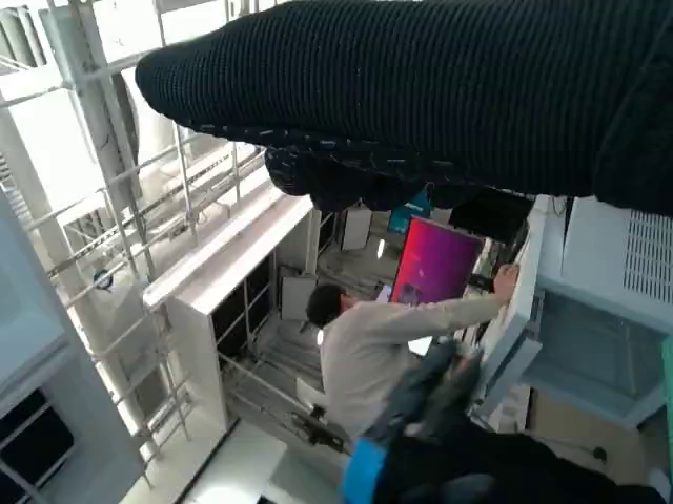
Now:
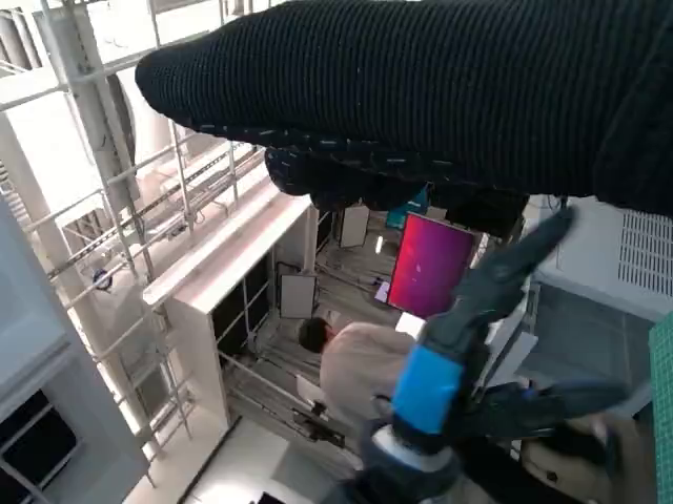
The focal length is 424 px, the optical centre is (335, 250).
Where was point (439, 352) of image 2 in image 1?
moved
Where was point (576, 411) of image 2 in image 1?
moved
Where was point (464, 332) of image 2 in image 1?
moved
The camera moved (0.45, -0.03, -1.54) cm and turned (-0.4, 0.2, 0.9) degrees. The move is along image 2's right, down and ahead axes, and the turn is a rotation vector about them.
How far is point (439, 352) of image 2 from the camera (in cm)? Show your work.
Match in image 1: it moved, so can't triangulate
Estimated depth: about 26.9 cm
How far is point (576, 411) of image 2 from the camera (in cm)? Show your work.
Match in image 1: it moved, so can't triangulate
Estimated depth: about 26.8 cm
